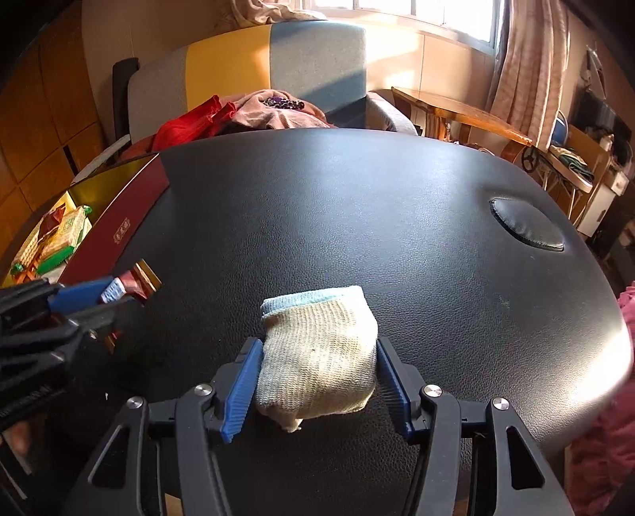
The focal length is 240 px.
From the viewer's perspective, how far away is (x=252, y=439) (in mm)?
116

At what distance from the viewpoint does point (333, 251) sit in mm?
209

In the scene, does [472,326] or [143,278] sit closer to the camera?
[143,278]

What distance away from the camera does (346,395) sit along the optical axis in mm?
96

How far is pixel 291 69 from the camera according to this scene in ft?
2.24

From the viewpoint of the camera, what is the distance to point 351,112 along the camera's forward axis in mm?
802

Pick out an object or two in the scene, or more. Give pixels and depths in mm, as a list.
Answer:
- rolled cream sock [317, 357]: 103 mm

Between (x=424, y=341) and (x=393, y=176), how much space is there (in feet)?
0.76

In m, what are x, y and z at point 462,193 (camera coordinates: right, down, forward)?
(0.205, -0.120, 0.284)

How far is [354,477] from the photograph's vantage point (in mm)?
102

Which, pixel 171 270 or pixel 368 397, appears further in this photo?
pixel 171 270

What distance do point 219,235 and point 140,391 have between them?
0.16 m

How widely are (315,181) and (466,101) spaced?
1398mm

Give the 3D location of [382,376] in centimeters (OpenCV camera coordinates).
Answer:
(2.9, 4.2, 9.8)

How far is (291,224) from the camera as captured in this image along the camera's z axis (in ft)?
0.76

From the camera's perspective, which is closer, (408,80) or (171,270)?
(171,270)

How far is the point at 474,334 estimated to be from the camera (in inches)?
6.08

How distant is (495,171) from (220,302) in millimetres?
518
